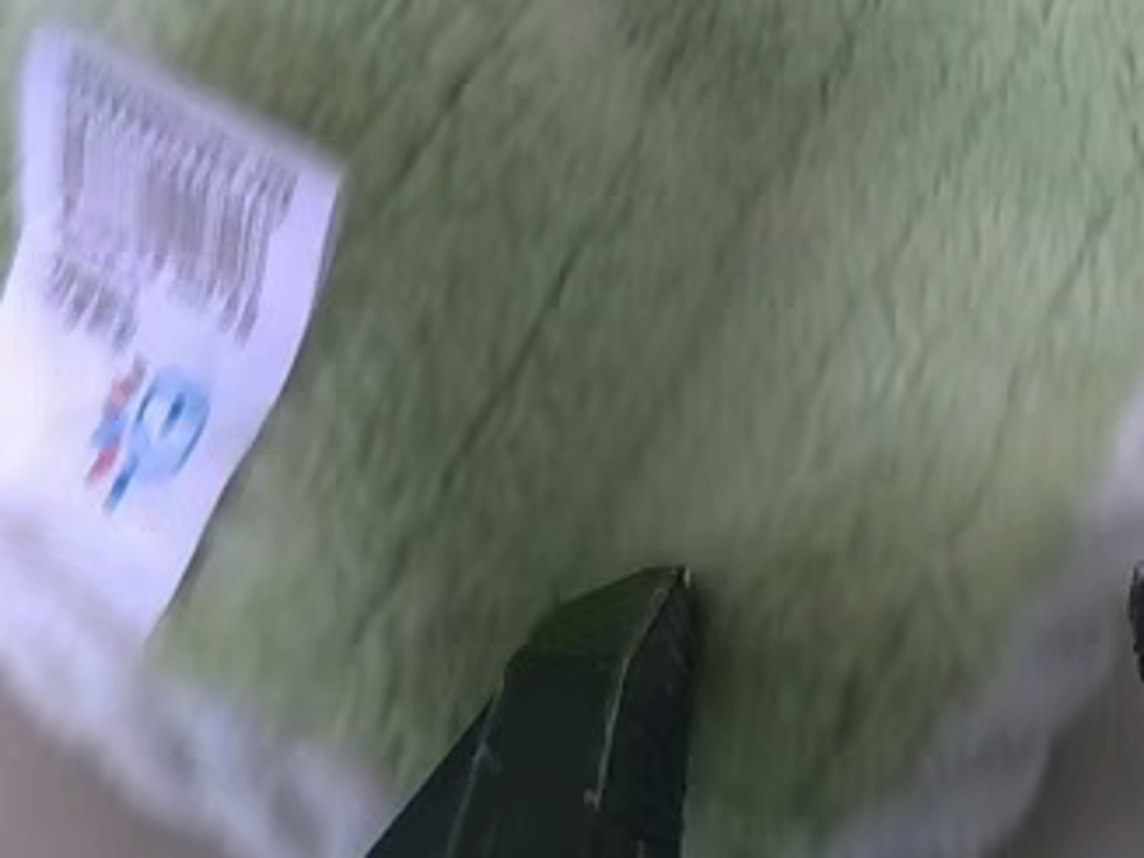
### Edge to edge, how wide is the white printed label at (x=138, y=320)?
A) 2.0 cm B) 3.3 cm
A)

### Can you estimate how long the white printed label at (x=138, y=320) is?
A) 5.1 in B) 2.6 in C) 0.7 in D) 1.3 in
D)

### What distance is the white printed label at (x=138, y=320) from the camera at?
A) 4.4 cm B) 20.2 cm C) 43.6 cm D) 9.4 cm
D)

